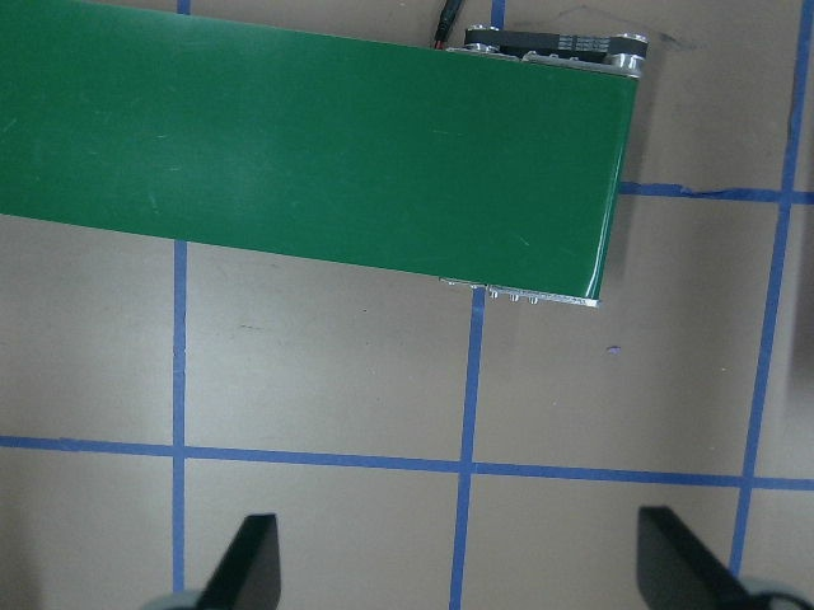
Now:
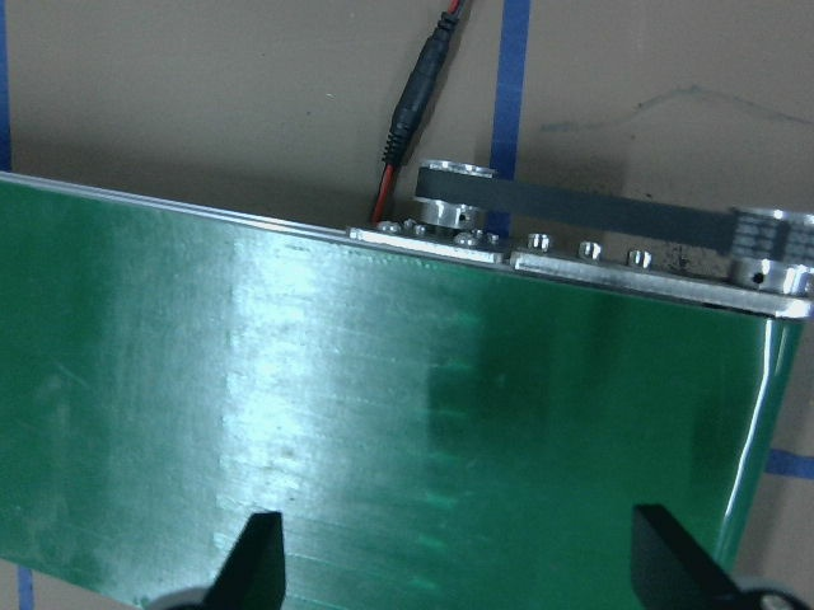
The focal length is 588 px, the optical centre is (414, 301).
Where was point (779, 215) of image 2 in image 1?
[625, 36]
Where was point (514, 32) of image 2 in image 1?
out of view
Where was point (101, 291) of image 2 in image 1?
[313, 83]
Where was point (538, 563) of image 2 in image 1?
[538, 197]
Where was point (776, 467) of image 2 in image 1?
[629, 191]
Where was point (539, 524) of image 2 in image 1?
[538, 178]
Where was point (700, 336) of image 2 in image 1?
[599, 86]
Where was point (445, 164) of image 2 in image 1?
[482, 27]
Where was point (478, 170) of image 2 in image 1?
[497, 31]
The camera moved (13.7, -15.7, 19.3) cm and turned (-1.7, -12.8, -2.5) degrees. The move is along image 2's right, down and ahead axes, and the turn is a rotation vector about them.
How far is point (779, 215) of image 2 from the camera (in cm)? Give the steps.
In image 1: (625, 36)
Lens distortion: small
Corrected for the turn = (625, 36) rotated by (1.7, 12.8, 2.5) degrees = (808, -5)
Parallax in y = -5 - 215 = -220 px
Pixels from centre = -5 - 301 = -306 px
Depth = (focal length * move down - pixels from centre * move ahead) / parallax = (588 * (-15.7) - (-306) * 19.3) / (-220) = (-9231.6 - (-5905.8)) / (-220) = -3325.8 / (-220) = 15.1 cm
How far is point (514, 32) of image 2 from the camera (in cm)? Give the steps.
In image 1: out of view, so can't triangulate
Depth by eye ~ 22.5 cm
